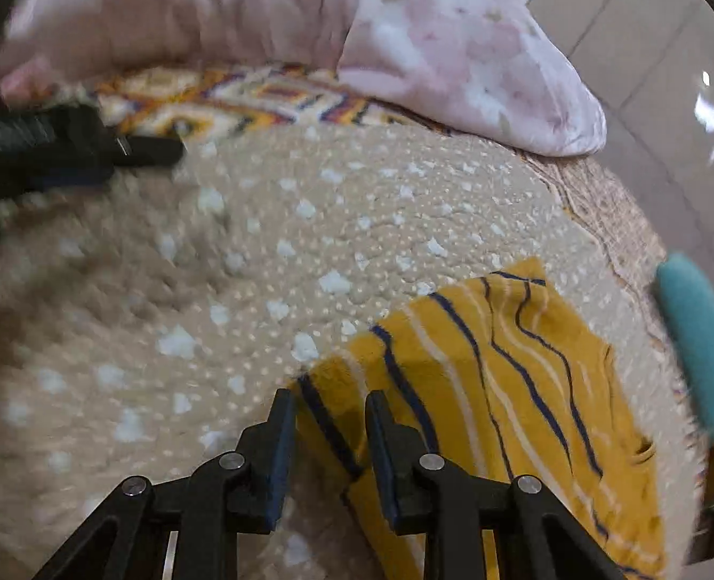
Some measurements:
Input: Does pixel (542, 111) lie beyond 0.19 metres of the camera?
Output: yes
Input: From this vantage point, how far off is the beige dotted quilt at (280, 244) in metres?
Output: 0.182
